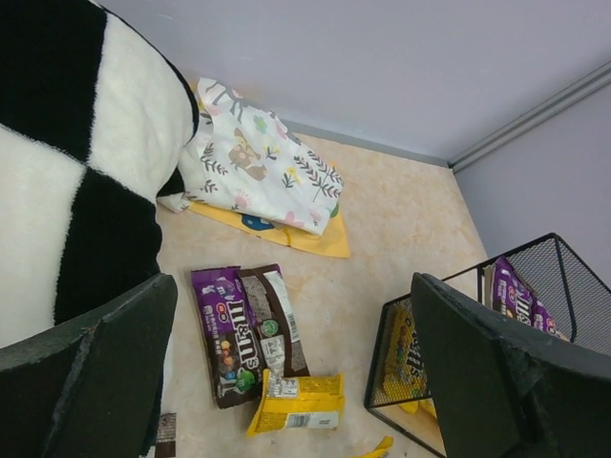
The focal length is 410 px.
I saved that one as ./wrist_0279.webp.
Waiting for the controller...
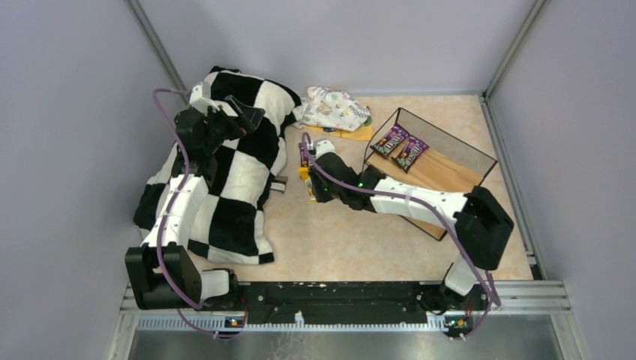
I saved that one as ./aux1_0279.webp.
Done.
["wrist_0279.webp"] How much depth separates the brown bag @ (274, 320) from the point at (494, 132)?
The extra depth of the point at (494, 132) over the brown bag @ (274, 320) is 46.6 cm.
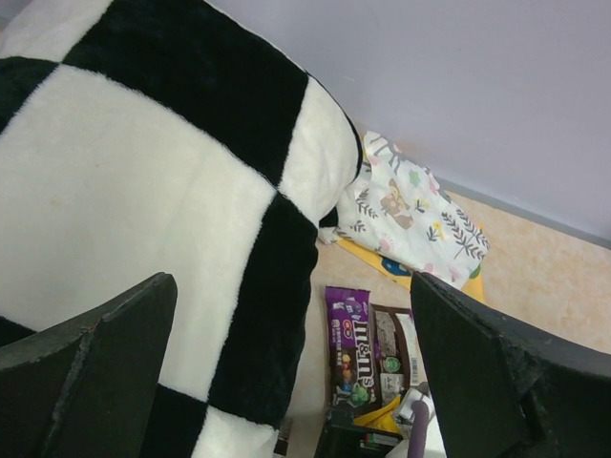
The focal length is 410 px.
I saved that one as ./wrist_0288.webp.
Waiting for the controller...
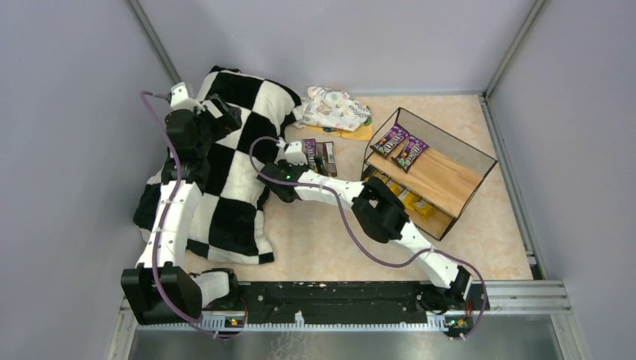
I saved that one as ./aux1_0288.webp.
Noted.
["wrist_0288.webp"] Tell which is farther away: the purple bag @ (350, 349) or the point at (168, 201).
Between the purple bag @ (350, 349) and the point at (168, 201), the one lying at greater depth is the purple bag @ (350, 349).
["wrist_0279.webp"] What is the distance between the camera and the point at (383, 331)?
The point at (383, 331) has a depth from the camera of 57.2 cm.
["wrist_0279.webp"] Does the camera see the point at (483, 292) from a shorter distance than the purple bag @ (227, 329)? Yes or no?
no
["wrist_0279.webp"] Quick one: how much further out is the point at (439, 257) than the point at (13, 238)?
The point at (439, 257) sits deeper in the scene than the point at (13, 238), by 58.1 cm.
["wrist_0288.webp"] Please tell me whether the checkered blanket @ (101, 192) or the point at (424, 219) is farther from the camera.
Comparing how far the checkered blanket @ (101, 192) and the point at (424, 219) are from the camera, the farther is the point at (424, 219).
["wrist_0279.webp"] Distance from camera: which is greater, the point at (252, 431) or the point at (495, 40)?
Of the point at (252, 431) and the point at (495, 40), the one with the larger depth is the point at (495, 40).
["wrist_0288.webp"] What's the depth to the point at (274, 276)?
In camera coordinates, the point at (274, 276) has a depth of 28.2 cm.
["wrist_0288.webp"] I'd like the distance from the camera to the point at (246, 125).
The z-distance from the camera to the point at (246, 125) is 30.0 cm.
